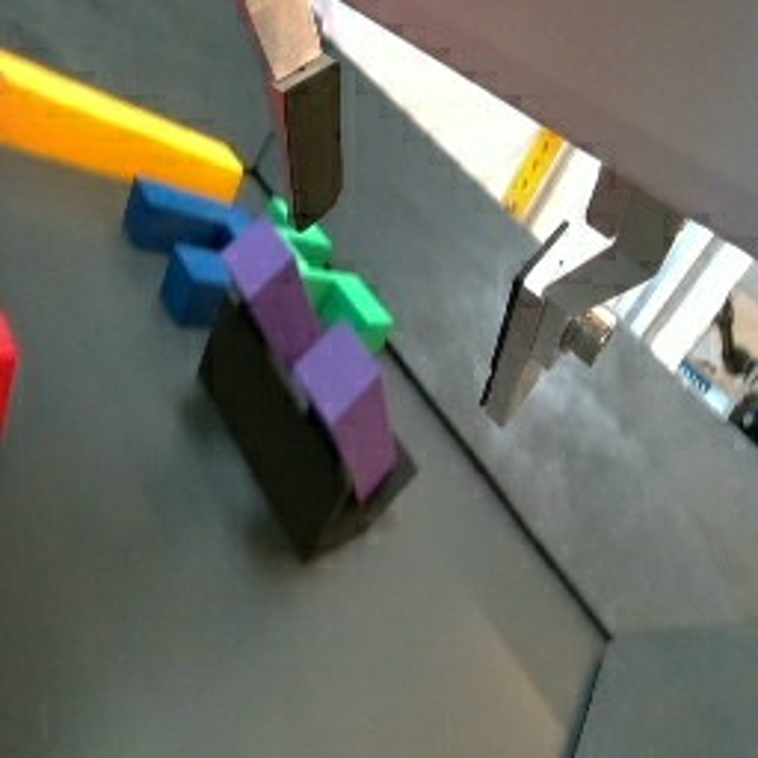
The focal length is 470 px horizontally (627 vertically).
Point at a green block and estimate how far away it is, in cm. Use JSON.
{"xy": [347, 297], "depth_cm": 43.7}
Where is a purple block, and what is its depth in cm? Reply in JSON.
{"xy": [344, 383], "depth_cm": 21.1}
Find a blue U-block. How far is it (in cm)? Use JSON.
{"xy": [196, 285], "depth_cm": 30.4}
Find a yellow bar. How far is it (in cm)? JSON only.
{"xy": [45, 113], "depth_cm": 33.4}
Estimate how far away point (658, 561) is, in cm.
39.2
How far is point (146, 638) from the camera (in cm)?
17.8
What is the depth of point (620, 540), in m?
0.400
